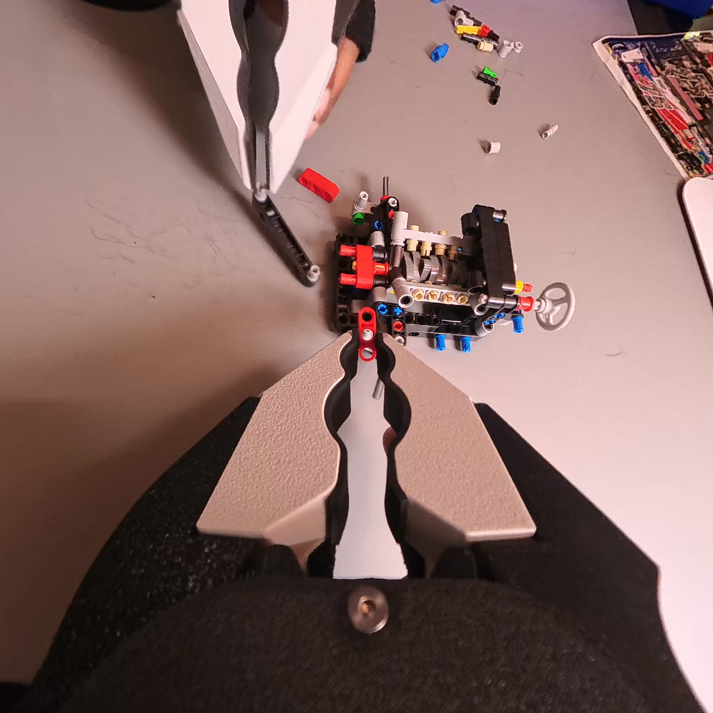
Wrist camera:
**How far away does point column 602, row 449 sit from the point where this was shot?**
The range from the camera to point column 602, row 449 is 199 millimeters.

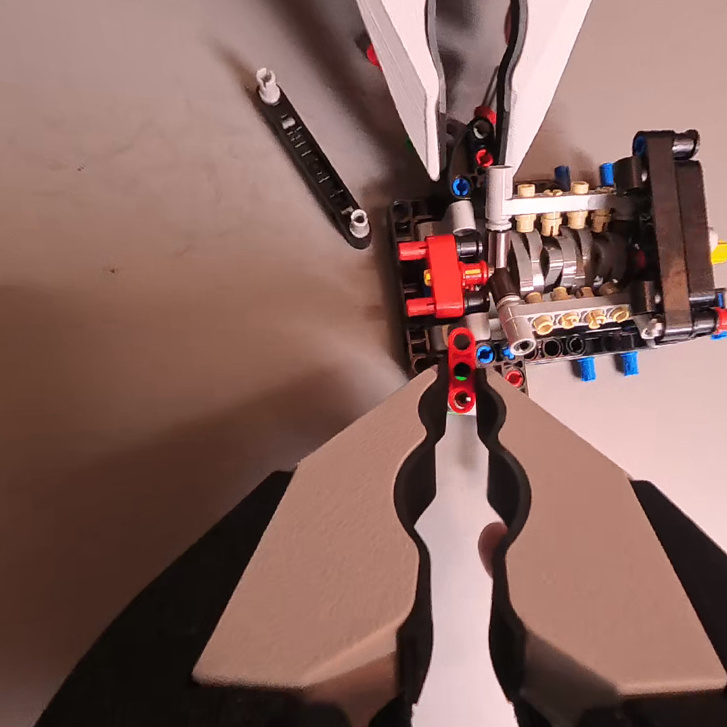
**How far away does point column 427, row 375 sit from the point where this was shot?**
The range from the camera to point column 427, row 375 is 124 millimeters.

